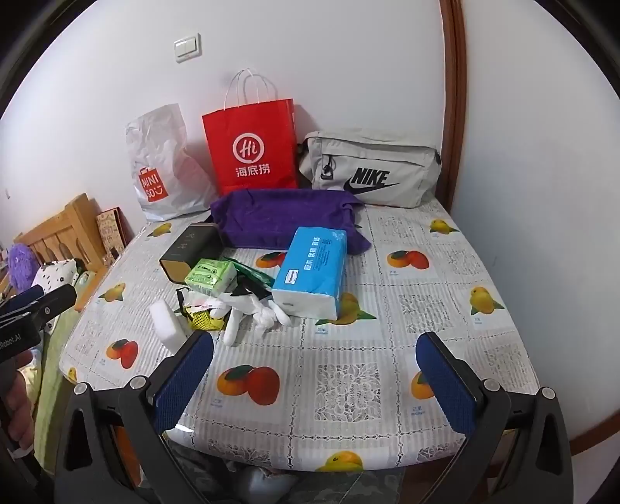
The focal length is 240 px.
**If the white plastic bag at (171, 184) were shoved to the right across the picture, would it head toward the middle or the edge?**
the middle

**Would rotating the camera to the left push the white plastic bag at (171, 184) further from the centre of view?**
no

